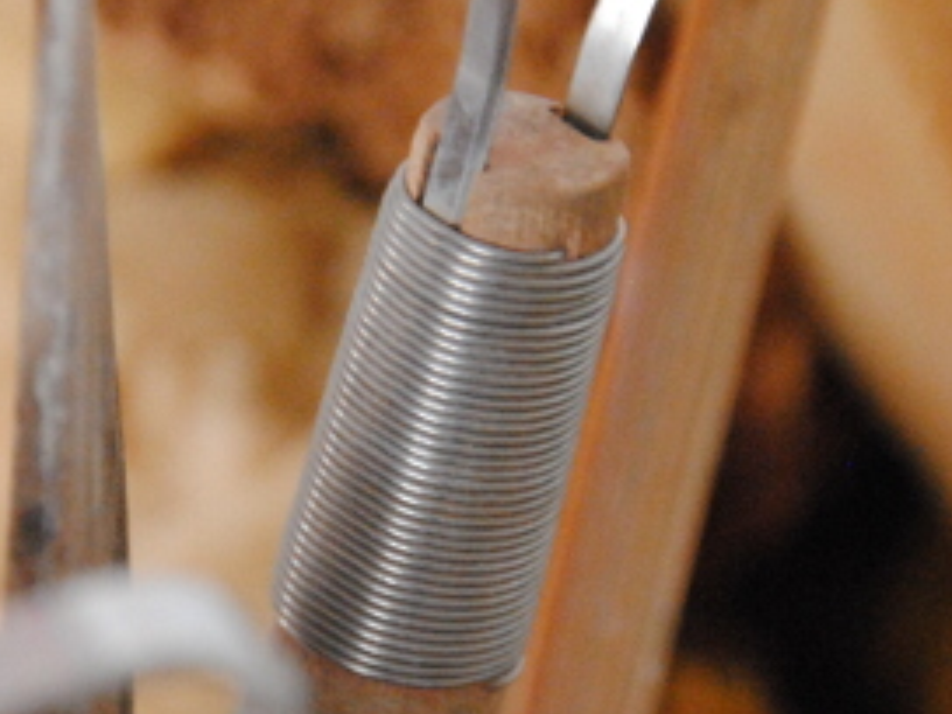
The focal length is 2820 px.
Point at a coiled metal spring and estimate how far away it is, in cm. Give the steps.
Pixel: (442, 453)
Endpoints: (383, 680), (495, 246)
Size in pixels = sqrt((495 - 383)**2 + (680 - 246)**2) = 448 px
Real size ~ 3.0 cm
Depth = focal length * real size / size in pixels = 2820 * 3.0 / 448 = 18.9 cm
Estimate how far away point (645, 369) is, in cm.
21.5
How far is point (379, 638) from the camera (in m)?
0.20
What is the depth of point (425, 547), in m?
0.19
